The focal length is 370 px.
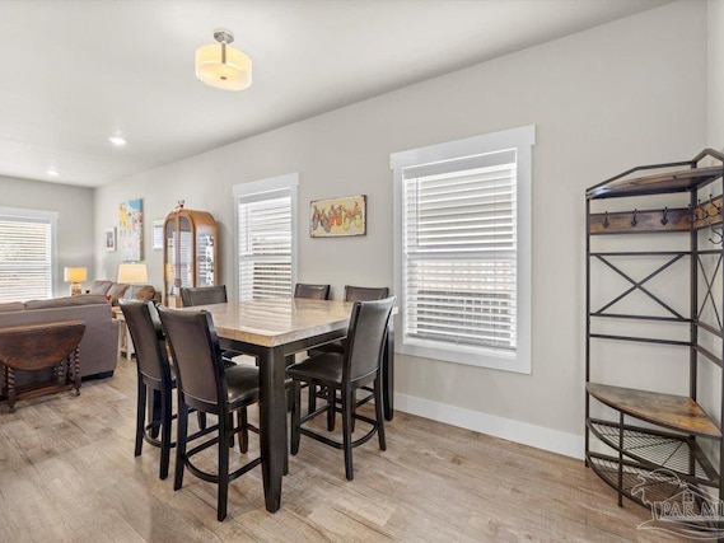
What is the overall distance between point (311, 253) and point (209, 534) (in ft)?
8.30

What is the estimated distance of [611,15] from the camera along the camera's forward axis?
7.41 feet

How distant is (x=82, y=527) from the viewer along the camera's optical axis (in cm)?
168

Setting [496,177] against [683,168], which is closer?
[683,168]

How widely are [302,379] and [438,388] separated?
1.25 meters

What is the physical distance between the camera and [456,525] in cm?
177

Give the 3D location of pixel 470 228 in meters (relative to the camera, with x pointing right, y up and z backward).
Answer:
(0.82, 0.33, -2.85)

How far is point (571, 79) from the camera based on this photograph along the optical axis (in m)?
2.44

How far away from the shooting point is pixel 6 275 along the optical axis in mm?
5934

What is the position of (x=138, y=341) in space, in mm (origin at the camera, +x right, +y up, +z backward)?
(-1362, -425, -2180)

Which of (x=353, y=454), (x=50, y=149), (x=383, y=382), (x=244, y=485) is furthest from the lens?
(x=50, y=149)

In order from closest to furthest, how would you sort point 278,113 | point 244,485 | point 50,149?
point 244,485 < point 278,113 < point 50,149

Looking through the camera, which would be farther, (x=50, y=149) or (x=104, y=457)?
(x=50, y=149)

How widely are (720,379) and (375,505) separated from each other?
176cm

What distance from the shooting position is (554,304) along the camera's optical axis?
252 centimetres

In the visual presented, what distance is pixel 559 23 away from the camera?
2320 millimetres

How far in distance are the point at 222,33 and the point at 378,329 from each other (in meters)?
2.09

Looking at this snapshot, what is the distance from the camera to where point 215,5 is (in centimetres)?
204

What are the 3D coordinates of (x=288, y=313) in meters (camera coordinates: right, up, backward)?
(-0.49, -0.28, -2.43)

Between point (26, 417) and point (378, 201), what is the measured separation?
3.40 metres

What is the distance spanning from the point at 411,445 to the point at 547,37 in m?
2.85

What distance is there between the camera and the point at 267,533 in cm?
168

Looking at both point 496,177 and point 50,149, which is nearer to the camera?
point 496,177
